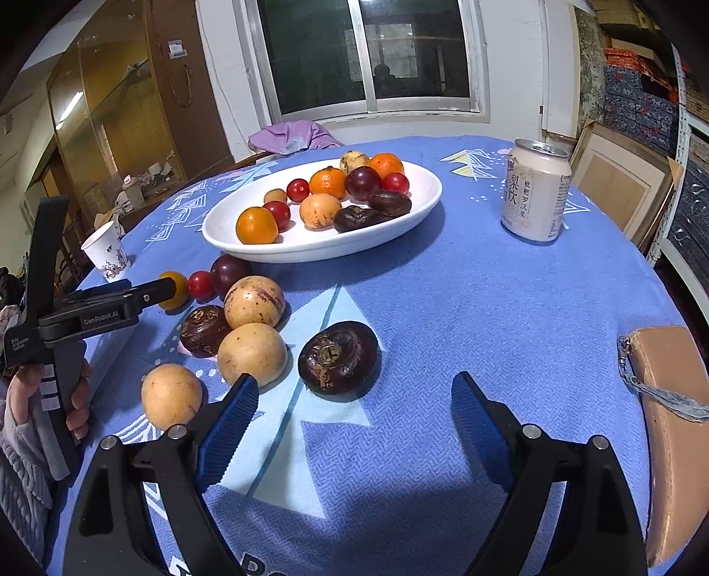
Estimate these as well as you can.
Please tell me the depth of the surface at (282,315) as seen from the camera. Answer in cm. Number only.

18.7

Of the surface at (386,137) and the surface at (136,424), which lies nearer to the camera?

surface at (136,424)

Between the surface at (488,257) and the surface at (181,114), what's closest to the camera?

surface at (488,257)

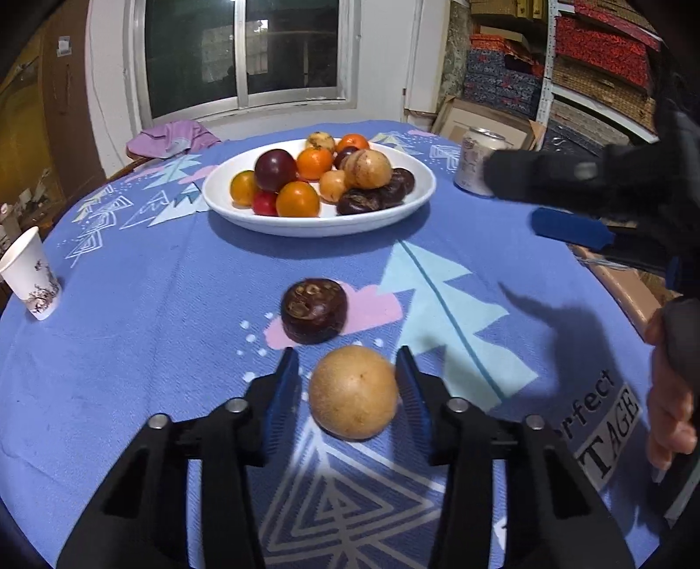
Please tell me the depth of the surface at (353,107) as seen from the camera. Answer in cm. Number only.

120.5

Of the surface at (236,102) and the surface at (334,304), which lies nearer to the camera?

surface at (334,304)

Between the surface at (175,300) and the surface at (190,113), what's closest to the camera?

surface at (175,300)

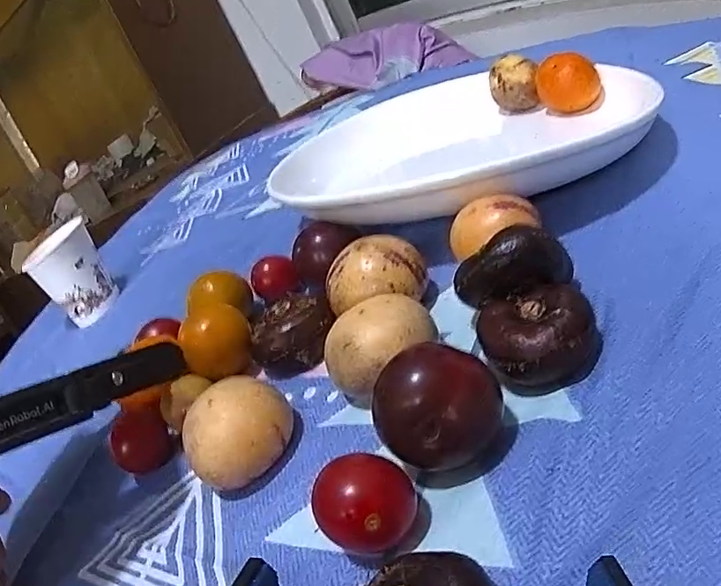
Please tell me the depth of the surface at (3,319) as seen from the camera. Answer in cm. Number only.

170.5

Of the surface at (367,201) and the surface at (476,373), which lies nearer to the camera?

surface at (476,373)

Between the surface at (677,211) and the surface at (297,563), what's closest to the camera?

surface at (297,563)

